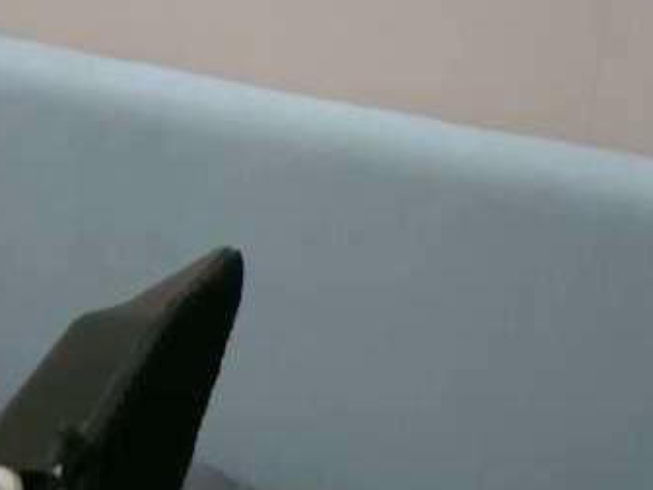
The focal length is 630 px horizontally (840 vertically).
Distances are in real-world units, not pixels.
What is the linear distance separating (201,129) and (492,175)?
199 millimetres

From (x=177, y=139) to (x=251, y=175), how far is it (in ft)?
0.18

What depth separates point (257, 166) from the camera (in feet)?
1.46

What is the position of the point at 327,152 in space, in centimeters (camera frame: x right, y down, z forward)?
(0.3, -4.6, 43.1)

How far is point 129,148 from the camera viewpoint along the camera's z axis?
471 mm

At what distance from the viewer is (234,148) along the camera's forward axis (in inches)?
17.61

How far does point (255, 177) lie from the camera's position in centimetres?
44.8

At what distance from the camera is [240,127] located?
0.45 metres

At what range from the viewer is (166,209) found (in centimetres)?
47.1

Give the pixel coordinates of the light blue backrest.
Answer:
[461,337]

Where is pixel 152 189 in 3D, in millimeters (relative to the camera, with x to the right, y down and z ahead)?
(-118, -28, 471)

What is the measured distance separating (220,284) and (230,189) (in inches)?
13.11

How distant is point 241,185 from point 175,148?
5.0 cm

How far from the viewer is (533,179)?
1.260ft

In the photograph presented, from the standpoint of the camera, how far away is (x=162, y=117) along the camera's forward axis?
0.46 m
